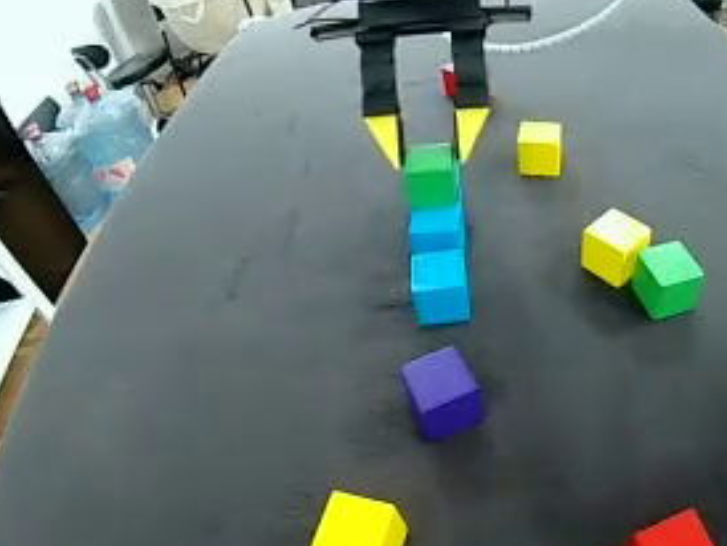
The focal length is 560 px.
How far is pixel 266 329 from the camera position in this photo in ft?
1.163

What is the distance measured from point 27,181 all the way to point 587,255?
1.910 meters

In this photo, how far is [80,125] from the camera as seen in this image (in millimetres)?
1915

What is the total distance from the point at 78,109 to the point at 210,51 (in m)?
0.576

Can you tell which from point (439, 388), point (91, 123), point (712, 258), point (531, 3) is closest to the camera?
point (439, 388)

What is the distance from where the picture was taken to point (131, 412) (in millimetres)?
335

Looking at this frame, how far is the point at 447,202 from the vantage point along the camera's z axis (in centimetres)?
34.5

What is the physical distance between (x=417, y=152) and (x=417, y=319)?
4.21 inches

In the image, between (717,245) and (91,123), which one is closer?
(717,245)

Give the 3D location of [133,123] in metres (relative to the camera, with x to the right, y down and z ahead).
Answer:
(-0.906, -0.619, 2.033)

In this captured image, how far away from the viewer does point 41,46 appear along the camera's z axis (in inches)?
84.65

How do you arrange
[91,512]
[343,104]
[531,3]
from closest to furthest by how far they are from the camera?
[91,512], [343,104], [531,3]

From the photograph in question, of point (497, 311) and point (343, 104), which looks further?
point (343, 104)

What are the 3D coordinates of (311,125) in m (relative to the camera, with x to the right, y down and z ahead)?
(-0.053, -0.146, 0.537)

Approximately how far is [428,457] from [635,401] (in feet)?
0.366

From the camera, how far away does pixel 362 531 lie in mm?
216

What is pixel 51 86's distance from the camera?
223.3 centimetres

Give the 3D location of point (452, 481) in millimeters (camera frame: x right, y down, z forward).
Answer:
(42, 100, 253)

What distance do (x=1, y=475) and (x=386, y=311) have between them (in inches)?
11.99

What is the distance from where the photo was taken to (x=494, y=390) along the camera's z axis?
11.13 inches

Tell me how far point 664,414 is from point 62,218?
6.770 ft

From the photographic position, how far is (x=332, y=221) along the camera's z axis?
0.417 m

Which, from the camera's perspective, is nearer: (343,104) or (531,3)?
(343,104)
